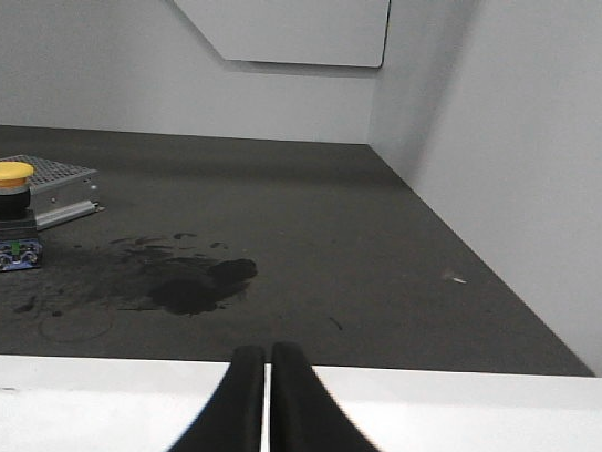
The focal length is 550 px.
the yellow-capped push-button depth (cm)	38
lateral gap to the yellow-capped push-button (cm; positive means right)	-18
